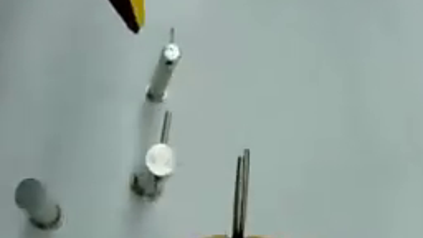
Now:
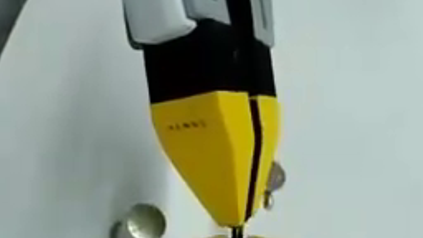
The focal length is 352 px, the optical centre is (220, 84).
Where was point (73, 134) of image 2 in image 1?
[6, 115]
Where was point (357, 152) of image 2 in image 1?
[305, 140]
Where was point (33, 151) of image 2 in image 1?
out of view
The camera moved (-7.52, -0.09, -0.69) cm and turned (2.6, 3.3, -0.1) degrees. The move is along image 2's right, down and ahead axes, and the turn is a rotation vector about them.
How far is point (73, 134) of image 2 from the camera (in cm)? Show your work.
Match in image 1: (6, 115)
Lens distortion: too large to triangulate
Estimated depth ~ 22.9 cm
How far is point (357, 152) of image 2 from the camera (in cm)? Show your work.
Match in image 1: (305, 140)
Lens distortion: too large to triangulate
Estimated depth ~ 32.4 cm
